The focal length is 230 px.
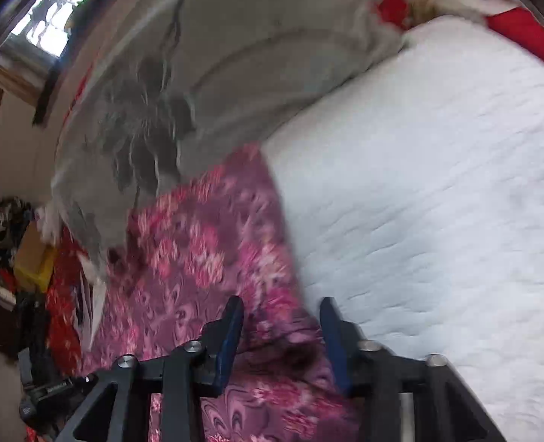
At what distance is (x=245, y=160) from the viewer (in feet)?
0.688

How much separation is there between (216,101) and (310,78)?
0.099 m

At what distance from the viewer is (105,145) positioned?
0.824 ft

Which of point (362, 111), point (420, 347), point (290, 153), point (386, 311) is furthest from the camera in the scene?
point (290, 153)

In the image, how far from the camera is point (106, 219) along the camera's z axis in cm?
31.1

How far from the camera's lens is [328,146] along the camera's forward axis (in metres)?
0.183

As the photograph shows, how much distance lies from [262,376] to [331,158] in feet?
0.540

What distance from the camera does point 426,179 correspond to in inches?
4.65

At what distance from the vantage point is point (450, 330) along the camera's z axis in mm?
79

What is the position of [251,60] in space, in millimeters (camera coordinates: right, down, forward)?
(-21, -159, 190)

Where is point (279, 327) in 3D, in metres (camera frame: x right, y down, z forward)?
(0.004, 0.056, 0.112)

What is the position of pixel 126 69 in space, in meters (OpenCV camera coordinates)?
(-0.174, -0.187, 0.194)

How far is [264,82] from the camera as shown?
204mm

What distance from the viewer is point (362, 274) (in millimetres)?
122

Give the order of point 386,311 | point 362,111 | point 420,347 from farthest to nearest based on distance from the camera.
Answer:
point 362,111, point 386,311, point 420,347

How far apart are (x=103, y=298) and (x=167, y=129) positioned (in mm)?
512

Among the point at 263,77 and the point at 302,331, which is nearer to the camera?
the point at 302,331

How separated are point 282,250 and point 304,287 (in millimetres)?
29

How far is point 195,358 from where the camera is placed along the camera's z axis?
0.069m

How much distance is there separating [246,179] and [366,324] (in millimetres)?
142

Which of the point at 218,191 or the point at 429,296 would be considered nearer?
the point at 429,296

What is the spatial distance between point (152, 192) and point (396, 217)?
280 mm

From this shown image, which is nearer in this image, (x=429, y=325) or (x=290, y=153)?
(x=429, y=325)
